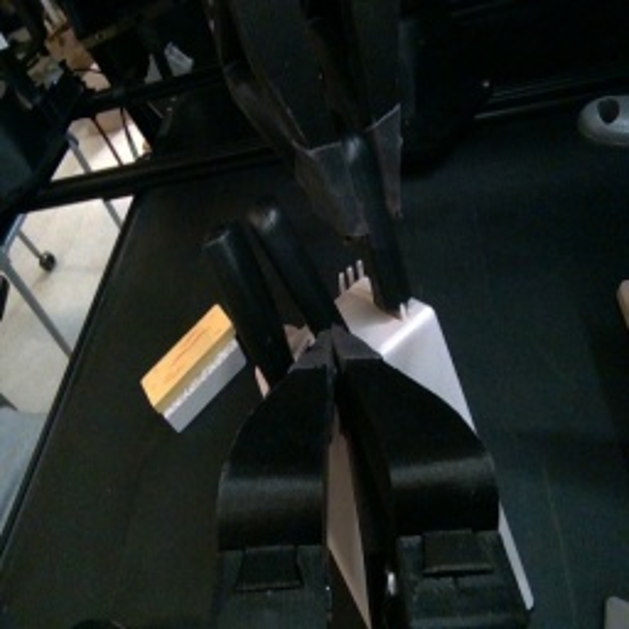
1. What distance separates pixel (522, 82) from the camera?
37.9cm
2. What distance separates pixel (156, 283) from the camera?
38.0cm
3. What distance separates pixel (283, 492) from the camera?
7.1cm
